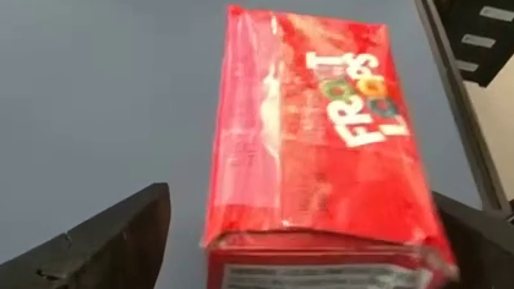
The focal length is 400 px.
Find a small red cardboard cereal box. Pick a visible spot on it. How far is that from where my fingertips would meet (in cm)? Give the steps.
Where the fingertips would meet: at (287, 200), depth ≈ 11.0 cm
Small red cardboard cereal box: at (324, 243), depth ≈ 6.2 cm
Ahead = object depth - fingertip depth = 6.2 - 11.0 = -4.8 cm
Right of the fingertips ≈ 0.1 cm
Down from the fingertips ≈ -0.2 cm
Total distance = sqrt(ahead^2 + right^2 + down^2) = sqrt((-4.8)^2 + 0.1^2 + (-0.2)^2) = 4.8 cm
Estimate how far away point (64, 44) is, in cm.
26.3
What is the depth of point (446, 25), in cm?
54.7
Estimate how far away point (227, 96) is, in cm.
8.3
